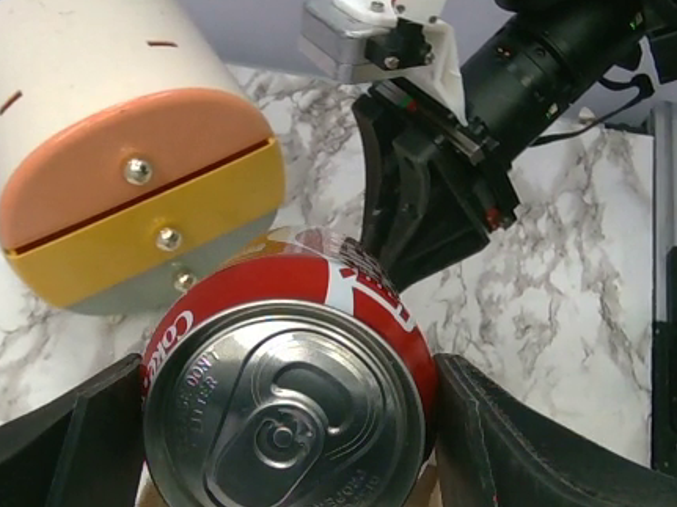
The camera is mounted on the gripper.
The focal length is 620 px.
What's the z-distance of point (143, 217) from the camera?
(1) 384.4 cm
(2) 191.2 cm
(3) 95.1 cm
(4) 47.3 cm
(4) 47.3 cm
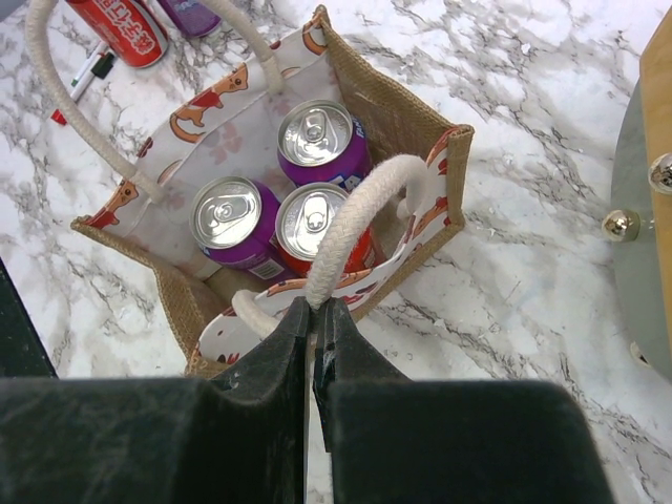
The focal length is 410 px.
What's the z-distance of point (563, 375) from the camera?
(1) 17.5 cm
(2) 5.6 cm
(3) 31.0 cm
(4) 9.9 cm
(3) 31.0 cm
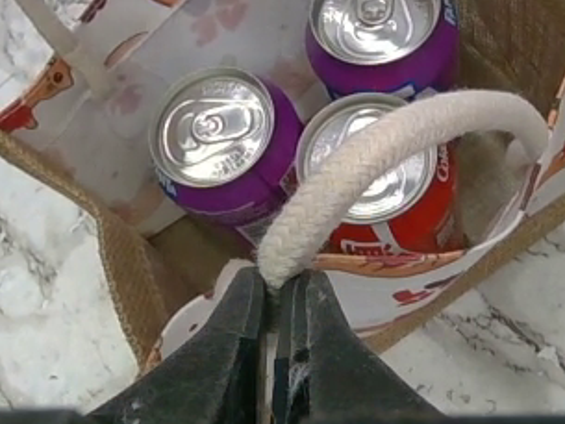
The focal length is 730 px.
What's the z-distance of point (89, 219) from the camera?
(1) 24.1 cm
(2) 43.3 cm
(2) 43.3 cm
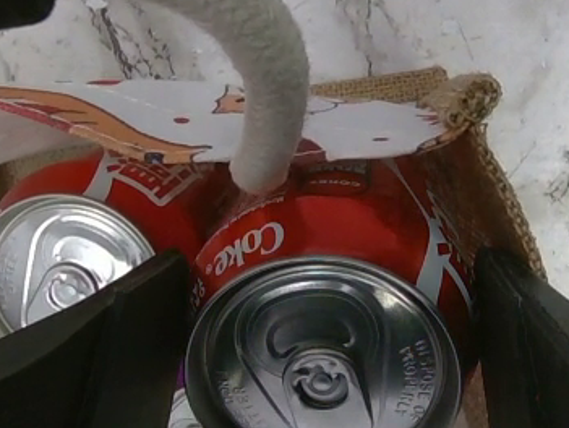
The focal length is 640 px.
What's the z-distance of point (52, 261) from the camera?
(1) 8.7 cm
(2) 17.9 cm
(2) 17.9 cm
